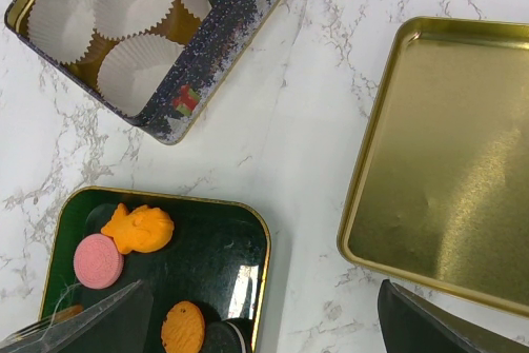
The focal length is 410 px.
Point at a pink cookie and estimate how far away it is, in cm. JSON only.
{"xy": [97, 261], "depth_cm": 32.9}
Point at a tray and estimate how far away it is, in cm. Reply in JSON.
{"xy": [475, 201], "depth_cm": 26.0}
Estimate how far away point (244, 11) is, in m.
0.295
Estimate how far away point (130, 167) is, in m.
0.345
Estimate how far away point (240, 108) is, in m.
0.322
